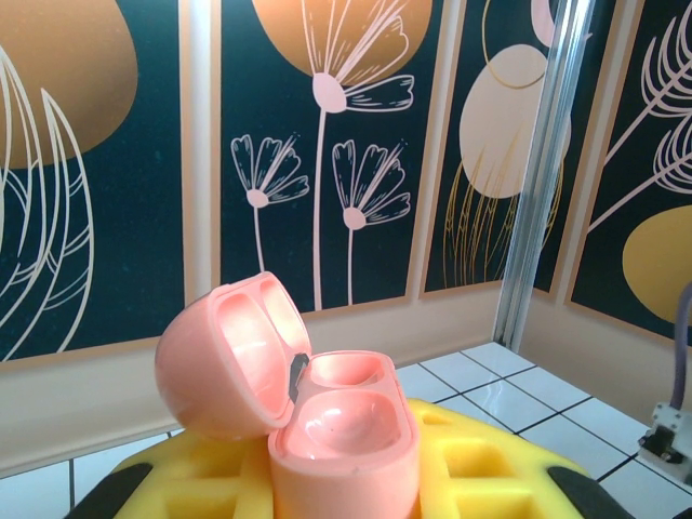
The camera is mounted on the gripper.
Which is the far one, the point at x=589, y=279 or the point at x=317, y=91? Reply in plain English.
=> Between the point at x=589, y=279 and the point at x=317, y=91, the object deeper in the scene is the point at x=589, y=279.
Is it the point at x=295, y=133 or the point at x=197, y=393 that's farther from the camera? Reply in plain English.
=> Checking the point at x=295, y=133 against the point at x=197, y=393, the farther from the camera turns out to be the point at x=295, y=133.
Tell me the distance from the camera to the point at x=119, y=122. (Unit: m) Reply in plain English.
=> The estimated depth of the point at x=119, y=122 from the camera is 0.426 m.
Let me check the distance from the point at x=589, y=279 to the point at x=197, y=393. (Unit: m) Reply in plain English.
=> The estimated distance from the point at x=197, y=393 to the point at x=589, y=279 is 0.809 m.
how far away is the point at x=220, y=409 from the camera in this shot
(Unit: m) Reply in plain English.
=> In this image, the depth of the point at x=220, y=409 is roughly 0.065 m.
Between the point at x=317, y=91 and the point at x=220, y=409, what's the distance (m)? Reply in plain English.
=> In the real scene, the point at x=317, y=91 and the point at x=220, y=409 are separated by 0.517 m, point to point.
is the point at x=638, y=261 further away than 1 m from cam
=> Nope
